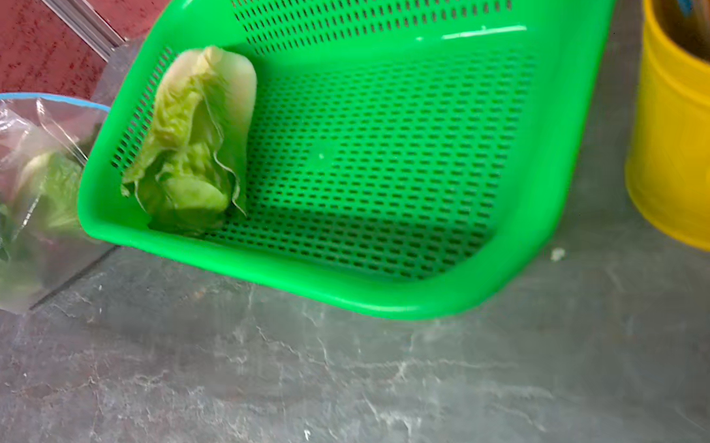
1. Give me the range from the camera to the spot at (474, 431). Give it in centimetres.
25.9
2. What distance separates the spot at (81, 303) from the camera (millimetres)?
446
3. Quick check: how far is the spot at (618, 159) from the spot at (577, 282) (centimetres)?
7.3
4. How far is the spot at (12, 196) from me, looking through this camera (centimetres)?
34.4
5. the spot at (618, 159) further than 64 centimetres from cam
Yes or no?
no
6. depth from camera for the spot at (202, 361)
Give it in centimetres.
34.6
